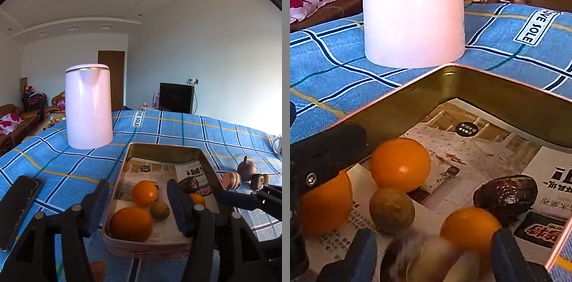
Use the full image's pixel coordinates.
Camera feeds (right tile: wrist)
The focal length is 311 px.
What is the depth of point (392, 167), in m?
0.19
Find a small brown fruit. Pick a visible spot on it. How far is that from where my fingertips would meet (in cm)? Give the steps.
Where the fingertips would meet: pixel (434, 242), depth: about 12.9 cm
Small brown fruit: pixel (391, 210), depth: about 16.7 cm
Ahead = object depth - fingertip depth = 16.7 - 12.9 = 3.8 cm
Right of the fingertips: about -2.3 cm
Down from the fingertips: about -0.7 cm
Distance = sqrt(ahead^2 + right^2 + down^2) = sqrt(3.8^2 + (-2.3)^2 + (-0.7)^2) = 4.5 cm
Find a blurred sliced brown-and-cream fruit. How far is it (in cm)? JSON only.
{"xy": [428, 276], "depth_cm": 11.5}
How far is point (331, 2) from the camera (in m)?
2.59
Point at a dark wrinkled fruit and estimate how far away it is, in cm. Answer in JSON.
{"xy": [507, 194], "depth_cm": 15.9}
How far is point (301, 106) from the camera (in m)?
0.30
